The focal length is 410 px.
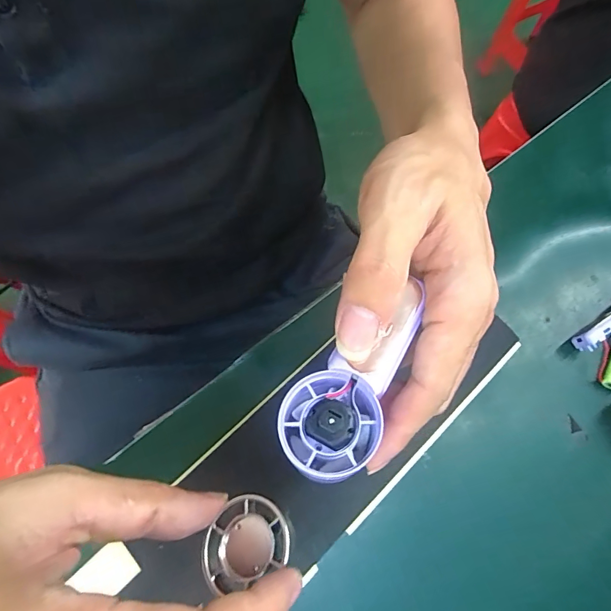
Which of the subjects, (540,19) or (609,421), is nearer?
(609,421)

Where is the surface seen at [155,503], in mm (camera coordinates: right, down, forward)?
(-55, 74, 154)

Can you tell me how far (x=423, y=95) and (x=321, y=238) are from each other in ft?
0.92

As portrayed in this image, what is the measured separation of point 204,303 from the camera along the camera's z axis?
17.85 inches

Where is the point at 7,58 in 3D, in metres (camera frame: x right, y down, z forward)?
(-0.136, -0.114, 0.205)

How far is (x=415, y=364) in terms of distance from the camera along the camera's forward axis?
16.8 centimetres

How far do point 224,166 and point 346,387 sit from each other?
0.26 metres

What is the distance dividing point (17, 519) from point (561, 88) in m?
0.87

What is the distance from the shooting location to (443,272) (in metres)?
0.17

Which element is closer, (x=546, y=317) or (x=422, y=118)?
(x=422, y=118)

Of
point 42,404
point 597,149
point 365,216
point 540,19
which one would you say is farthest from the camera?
point 540,19

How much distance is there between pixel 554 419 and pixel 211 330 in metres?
0.34

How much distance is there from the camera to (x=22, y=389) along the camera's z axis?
623mm

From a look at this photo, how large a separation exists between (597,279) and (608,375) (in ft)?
0.31

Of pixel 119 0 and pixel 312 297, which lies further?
pixel 312 297

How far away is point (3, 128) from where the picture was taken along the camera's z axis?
0.788 feet

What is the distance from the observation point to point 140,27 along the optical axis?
22.3cm

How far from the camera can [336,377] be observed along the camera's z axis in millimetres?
164

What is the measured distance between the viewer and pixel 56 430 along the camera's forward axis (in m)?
0.46

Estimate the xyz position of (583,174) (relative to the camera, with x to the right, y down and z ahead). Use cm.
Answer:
(26.9, -12.6, 37.2)

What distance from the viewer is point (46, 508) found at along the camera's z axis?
0.13 metres

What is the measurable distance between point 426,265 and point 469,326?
0.107ft

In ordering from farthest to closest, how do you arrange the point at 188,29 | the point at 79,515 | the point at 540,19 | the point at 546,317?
the point at 540,19 → the point at 546,317 → the point at 188,29 → the point at 79,515
